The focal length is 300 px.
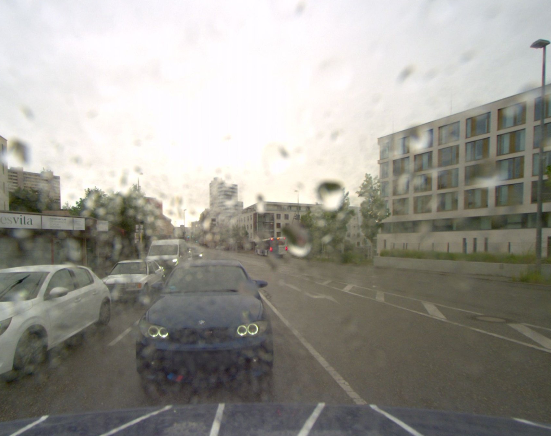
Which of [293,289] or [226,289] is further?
[293,289]

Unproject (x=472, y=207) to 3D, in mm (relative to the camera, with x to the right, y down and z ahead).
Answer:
(26210, -891, 46734)

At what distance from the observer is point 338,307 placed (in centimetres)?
856

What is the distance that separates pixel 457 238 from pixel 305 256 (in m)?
23.4

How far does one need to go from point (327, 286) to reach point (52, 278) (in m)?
10.9

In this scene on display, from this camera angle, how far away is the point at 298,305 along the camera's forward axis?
8936 millimetres

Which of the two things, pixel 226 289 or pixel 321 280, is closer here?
pixel 226 289

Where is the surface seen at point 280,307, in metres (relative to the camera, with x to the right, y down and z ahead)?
(0.10, 2.62, 8.49)

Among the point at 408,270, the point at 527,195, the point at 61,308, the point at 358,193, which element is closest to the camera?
the point at 61,308

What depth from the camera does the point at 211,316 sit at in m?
3.59

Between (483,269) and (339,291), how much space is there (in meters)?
9.14

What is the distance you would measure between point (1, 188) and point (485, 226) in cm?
6690

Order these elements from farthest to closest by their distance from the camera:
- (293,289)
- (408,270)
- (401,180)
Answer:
(401,180)
(408,270)
(293,289)

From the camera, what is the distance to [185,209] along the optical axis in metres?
63.1

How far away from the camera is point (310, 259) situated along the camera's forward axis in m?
36.4

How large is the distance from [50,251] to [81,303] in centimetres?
1660

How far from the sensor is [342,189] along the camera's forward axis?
32023 mm

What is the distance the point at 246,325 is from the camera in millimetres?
3397

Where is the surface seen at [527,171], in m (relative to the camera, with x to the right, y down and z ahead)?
(29.73, -5.09, 43.12)

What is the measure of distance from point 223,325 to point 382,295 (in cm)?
878

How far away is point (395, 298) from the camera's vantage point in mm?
10409

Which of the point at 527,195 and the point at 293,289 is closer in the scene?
the point at 293,289

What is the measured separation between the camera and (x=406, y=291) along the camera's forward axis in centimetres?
1169
